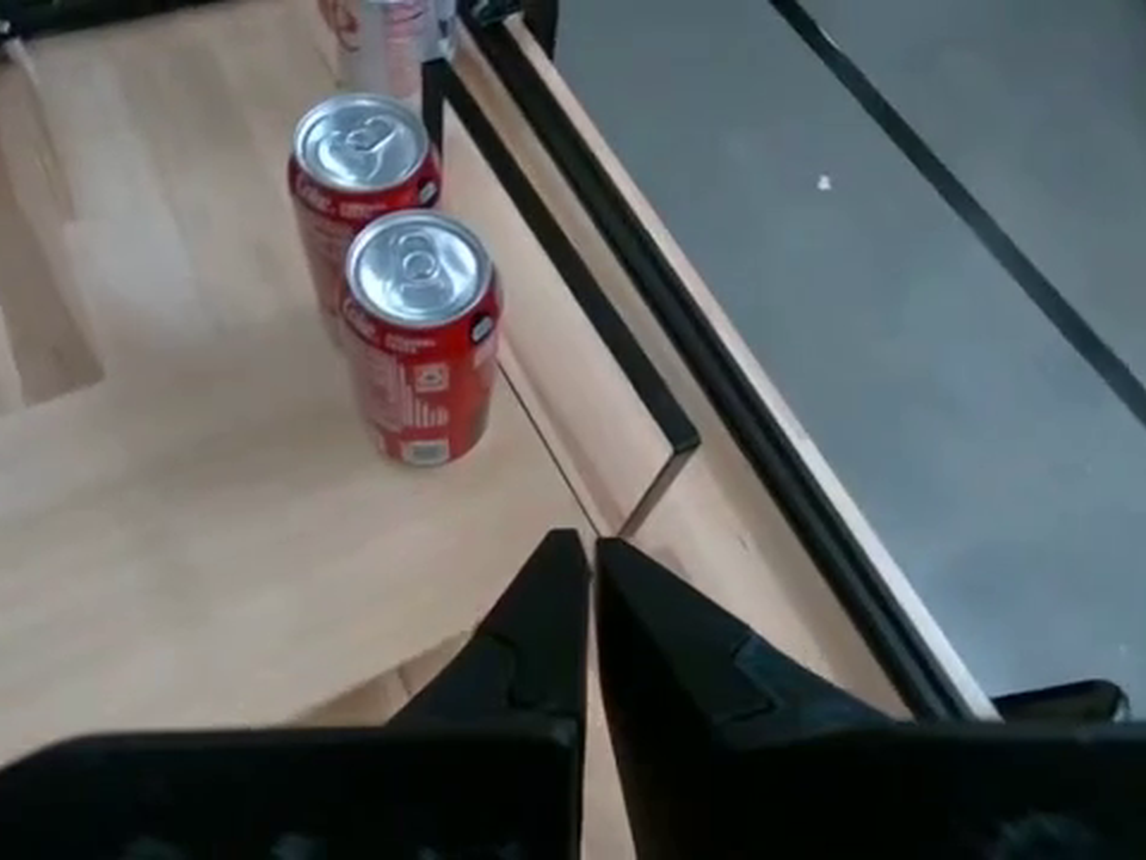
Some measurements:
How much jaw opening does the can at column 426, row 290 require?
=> 59 millimetres.
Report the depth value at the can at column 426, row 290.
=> 289 millimetres.
